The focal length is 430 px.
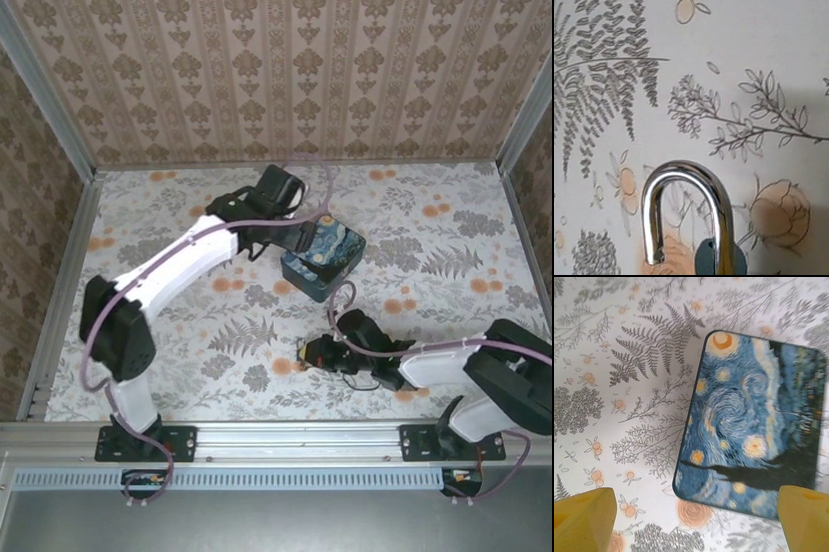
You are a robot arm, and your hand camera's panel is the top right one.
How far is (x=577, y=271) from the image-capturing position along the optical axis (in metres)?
0.202

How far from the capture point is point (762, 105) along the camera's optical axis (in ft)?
0.345

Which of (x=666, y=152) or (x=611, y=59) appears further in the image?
(x=611, y=59)

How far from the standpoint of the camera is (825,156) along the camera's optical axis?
9.2cm

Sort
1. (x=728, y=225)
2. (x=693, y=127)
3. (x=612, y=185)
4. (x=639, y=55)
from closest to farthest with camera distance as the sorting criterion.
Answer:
(x=728, y=225) → (x=693, y=127) → (x=639, y=55) → (x=612, y=185)

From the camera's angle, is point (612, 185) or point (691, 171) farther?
point (612, 185)

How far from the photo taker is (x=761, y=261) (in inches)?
4.27

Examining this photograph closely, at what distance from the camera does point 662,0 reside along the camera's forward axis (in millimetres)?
135

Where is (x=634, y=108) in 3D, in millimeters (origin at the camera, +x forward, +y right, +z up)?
(153, -20, 10)

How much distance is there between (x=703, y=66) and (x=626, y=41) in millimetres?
43

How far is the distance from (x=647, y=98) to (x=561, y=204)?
0.095 meters

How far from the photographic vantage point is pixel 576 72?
0.188 metres

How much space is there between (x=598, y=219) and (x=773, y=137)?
0.342 feet

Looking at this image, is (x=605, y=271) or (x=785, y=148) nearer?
(x=785, y=148)

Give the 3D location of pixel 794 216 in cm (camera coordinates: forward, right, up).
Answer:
(9.9, 2.4, -1.9)

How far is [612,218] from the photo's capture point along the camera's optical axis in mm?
171

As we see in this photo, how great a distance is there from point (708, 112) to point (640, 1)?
5.0 centimetres

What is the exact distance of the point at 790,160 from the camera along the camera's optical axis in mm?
99

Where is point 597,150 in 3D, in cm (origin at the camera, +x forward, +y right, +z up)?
(17.7, -3.8, -0.5)

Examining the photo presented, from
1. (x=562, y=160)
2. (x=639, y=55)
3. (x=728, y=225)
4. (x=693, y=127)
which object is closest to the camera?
(x=728, y=225)

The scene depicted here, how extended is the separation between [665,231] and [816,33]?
8.1 centimetres

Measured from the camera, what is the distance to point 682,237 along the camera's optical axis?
13.5cm
